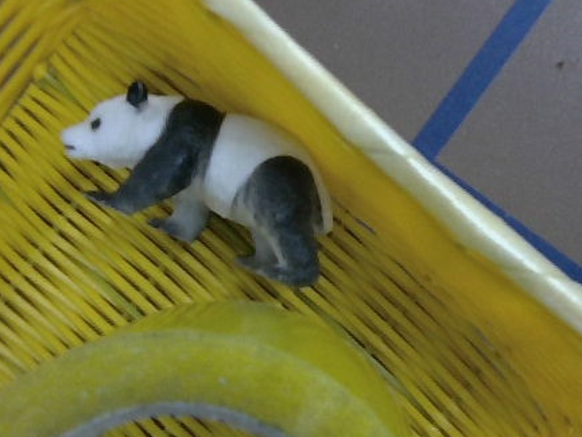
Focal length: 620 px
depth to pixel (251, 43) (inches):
8
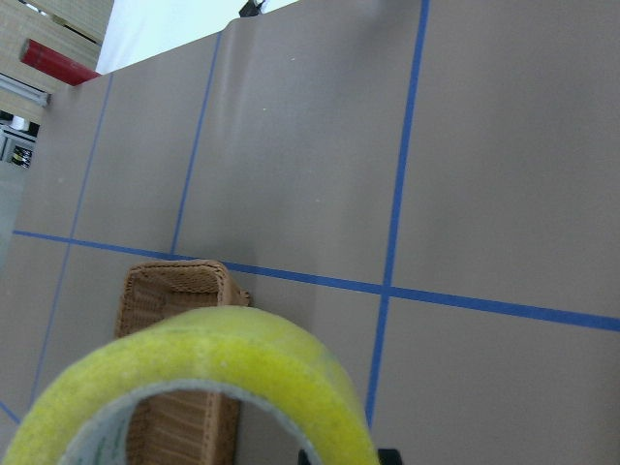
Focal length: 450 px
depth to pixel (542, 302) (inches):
15
